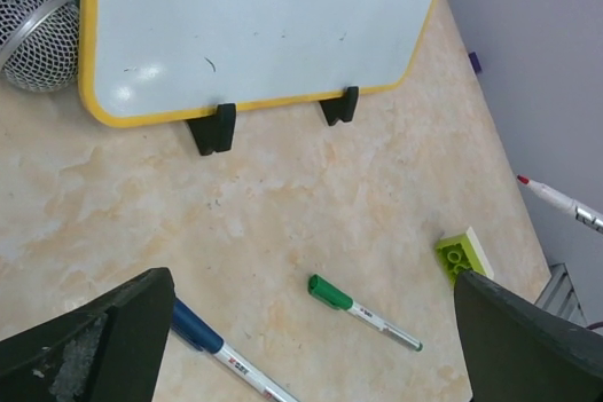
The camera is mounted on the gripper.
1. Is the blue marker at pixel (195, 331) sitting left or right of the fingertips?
Left, no doubt.
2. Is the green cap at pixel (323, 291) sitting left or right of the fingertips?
Right, no doubt.
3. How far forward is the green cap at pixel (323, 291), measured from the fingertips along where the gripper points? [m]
0.115 metres in the pointing direction.
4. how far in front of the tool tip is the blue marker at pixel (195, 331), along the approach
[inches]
2.0 inches ahead.
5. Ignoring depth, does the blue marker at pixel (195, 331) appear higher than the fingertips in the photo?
No.
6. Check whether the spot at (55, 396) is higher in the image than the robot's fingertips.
No.
